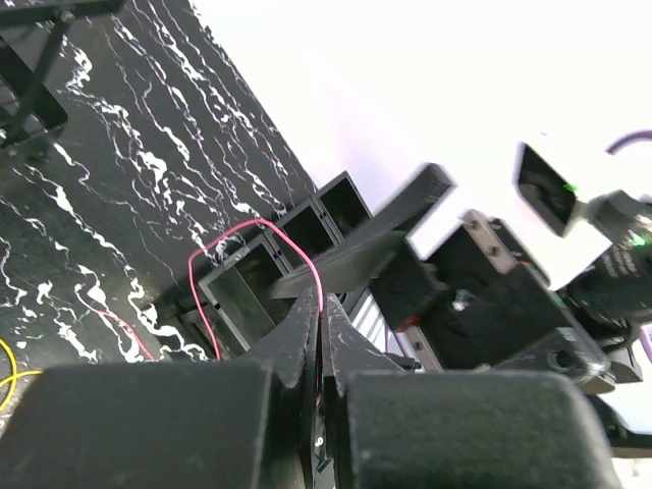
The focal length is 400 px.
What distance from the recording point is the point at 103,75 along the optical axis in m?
0.51

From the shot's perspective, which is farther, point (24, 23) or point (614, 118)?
point (614, 118)

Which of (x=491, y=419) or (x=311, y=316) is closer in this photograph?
(x=491, y=419)

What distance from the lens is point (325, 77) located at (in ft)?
2.26

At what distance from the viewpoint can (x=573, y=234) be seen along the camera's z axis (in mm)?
188

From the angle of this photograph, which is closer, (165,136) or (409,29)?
(165,136)

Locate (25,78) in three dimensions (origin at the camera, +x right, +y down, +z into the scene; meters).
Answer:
(-0.305, -0.172, 0.398)

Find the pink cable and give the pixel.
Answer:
(255,221)

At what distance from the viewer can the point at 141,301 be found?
459 mm

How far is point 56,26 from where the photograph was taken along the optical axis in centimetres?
24.6

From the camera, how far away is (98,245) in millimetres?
443

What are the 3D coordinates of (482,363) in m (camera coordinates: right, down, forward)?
(0.086, 0.064, 0.221)

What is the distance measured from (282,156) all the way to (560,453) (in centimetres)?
70.9

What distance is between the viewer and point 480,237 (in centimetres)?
22.5

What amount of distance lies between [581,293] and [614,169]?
0.327 ft

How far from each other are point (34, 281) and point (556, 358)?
17.63 inches

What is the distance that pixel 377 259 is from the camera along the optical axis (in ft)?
0.85

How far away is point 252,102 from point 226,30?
0.458 ft
